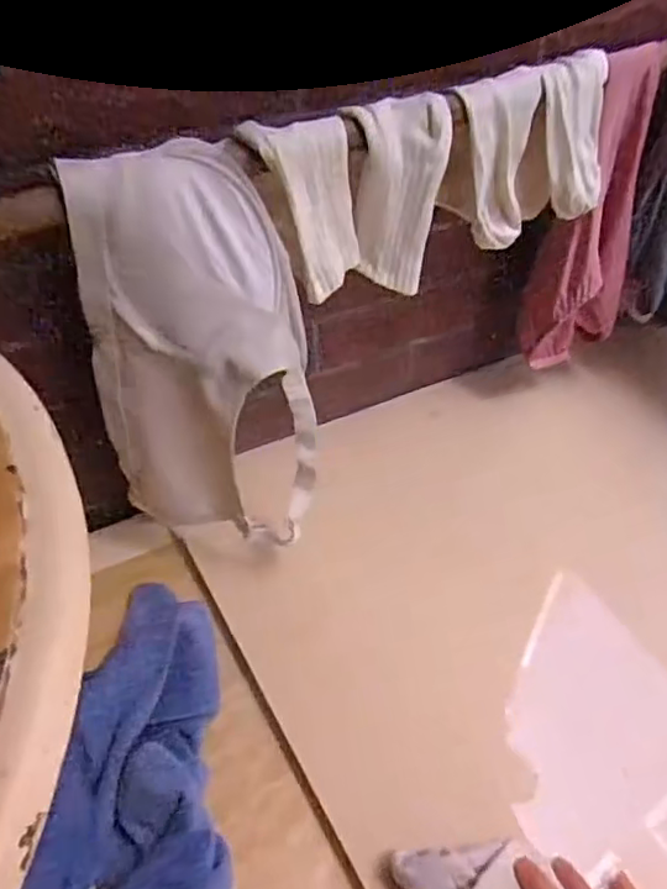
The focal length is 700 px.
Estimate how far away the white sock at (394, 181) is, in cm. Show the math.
Edge pixels: (399, 98), (409, 296)
Physical size ~ 15.8 cm
Size in pixels = sqrt((409 - 399)**2 + (296 - 98)**2) = 198 px
Distance from the camera = focal length * physical size / size in pixels = 700 * 15.8 / 198 = 55.9 cm
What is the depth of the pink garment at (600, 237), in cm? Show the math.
Edge pixels: (618, 52), (559, 364)
Physical size ~ 31.8 cm
Size in pixels = sqrt((618 - 559)**2 + (364 - 52)**2) = 318 px
Distance from the camera = focal length * physical size / size in pixels = 700 * 31.8 / 318 = 70.0 cm
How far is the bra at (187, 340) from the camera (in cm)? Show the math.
Edge pixels: (176, 138), (250, 534)
Physical size ~ 31.5 cm
Size in pixels = sqrt((250 - 176)**2 + (534 - 138)**2) = 403 px
Distance from the camera = focal length * physical size / size in pixels = 700 * 31.5 / 403 = 54.7 cm
